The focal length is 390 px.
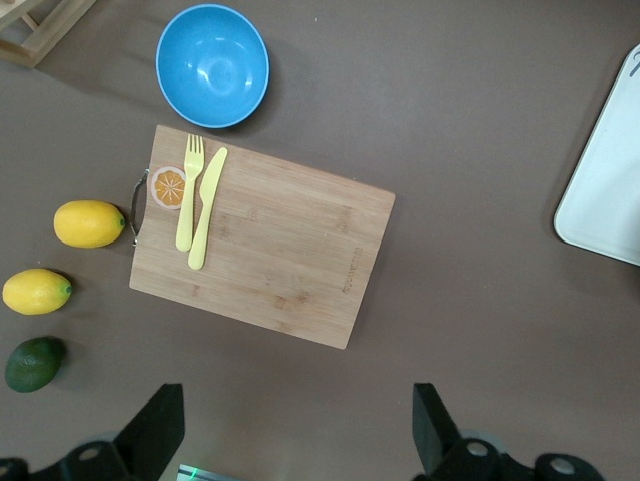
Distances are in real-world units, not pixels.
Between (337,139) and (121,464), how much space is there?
46.8 cm

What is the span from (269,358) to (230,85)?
1.288 feet

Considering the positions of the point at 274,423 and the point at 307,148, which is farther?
the point at 274,423

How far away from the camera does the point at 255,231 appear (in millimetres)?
542

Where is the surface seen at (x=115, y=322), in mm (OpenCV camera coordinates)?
(-314, 126, 595)

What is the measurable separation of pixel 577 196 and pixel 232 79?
1.576ft

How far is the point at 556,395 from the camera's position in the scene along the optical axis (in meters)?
0.578

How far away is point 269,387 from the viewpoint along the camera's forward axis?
60.3 centimetres

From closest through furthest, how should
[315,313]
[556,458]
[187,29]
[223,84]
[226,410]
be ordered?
1. [556,458]
2. [187,29]
3. [223,84]
4. [315,313]
5. [226,410]

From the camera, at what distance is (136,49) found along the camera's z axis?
1.674 feet

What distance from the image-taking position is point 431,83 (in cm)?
49.9

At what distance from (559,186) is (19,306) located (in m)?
0.753

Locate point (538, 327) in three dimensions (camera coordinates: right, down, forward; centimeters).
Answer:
(31.7, 12.7, 55.8)

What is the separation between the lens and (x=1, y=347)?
0.615 meters

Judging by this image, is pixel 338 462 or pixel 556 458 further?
pixel 338 462

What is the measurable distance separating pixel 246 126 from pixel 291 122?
0.201 ft

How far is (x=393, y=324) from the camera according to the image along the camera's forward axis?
0.570 meters

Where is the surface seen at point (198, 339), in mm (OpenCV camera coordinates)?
(-185, 151, 593)

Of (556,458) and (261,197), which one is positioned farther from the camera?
(261,197)

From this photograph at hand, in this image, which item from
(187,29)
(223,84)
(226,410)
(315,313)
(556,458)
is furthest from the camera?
(226,410)

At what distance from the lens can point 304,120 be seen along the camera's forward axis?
0.518 m

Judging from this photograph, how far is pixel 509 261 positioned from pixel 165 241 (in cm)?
48.7

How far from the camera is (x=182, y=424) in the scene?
0.489 feet
